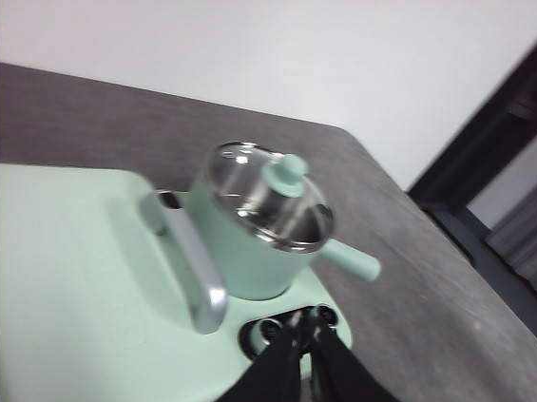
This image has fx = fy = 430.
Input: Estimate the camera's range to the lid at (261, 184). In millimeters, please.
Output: About 445 millimeters from the camera.
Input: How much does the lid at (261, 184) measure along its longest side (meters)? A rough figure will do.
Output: It's about 0.15 meters long.
